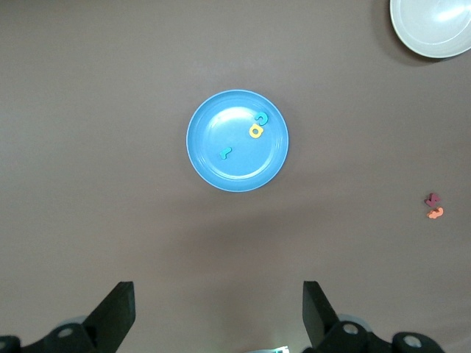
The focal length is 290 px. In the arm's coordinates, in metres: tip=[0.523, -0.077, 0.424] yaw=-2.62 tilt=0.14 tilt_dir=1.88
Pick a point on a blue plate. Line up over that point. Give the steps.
Blue plate: at (236, 143)
Going straight down, the gripper lands at: (238, 163)
Error right in the picture ≈ -0.003 m
Error up in the picture ≈ 0.040 m
Picture right, in the arm's axes = (cos(yaw), sin(yaw)) = (cos(-2.62), sin(-2.62)) = (-0.867, -0.498)
Picture up, in the arm's axes = (-sin(yaw), cos(yaw)) = (0.498, -0.867)
Move = error right · picture right + error up · picture up = -0.003 · (-0.867, -0.498) + 0.040 · (0.498, -0.867) = (0.023, -0.033) m
New position = tip + move = (0.523, -0.077) + (0.023, -0.033) = (0.546, -0.110) m
Distance to move = √(0.023² + (-0.033)²) = 0.040 m
Lined up already (within 0.02 m)? 0.040 ≥ 0.02, so no
